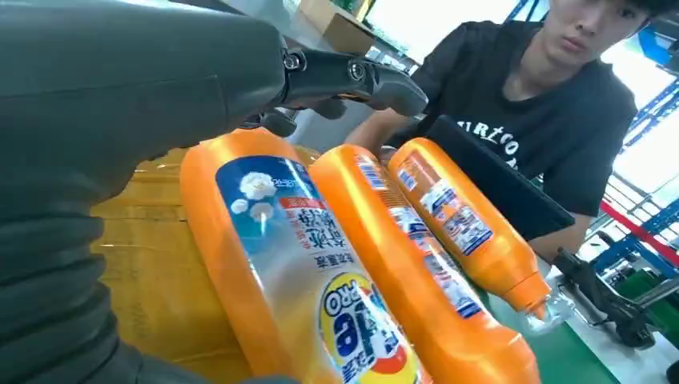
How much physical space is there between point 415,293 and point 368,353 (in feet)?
0.265

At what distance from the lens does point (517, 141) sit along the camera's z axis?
0.742 meters

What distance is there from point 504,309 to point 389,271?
28.2 cm

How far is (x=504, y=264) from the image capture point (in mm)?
394

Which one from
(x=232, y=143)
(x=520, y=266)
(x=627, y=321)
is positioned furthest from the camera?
(x=627, y=321)

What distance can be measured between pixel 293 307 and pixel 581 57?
2.322 ft

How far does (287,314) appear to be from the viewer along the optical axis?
0.153 m

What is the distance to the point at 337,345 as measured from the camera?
14.8 centimetres

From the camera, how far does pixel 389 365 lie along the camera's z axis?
0.151 m

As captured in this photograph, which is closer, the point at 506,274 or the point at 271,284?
the point at 271,284

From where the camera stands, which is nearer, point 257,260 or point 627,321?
point 257,260

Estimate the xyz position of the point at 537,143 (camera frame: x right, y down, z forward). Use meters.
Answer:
(0.407, -0.106, 0.720)

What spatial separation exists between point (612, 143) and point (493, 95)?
0.794 ft

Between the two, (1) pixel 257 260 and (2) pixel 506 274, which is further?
(2) pixel 506 274

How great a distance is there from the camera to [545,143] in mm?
710

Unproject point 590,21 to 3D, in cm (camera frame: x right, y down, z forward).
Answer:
(39.6, -27.9, 54.7)

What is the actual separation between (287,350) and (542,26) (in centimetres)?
78.4

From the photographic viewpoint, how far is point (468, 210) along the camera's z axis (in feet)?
1.406

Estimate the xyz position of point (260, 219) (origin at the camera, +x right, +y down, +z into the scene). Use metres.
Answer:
(-0.044, 0.013, 0.177)

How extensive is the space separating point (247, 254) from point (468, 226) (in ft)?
1.067

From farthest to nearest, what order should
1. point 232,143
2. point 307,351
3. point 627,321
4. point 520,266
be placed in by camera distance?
point 627,321 > point 520,266 > point 232,143 > point 307,351

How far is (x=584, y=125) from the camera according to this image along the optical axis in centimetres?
66.3

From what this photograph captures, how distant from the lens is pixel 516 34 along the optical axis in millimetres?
705
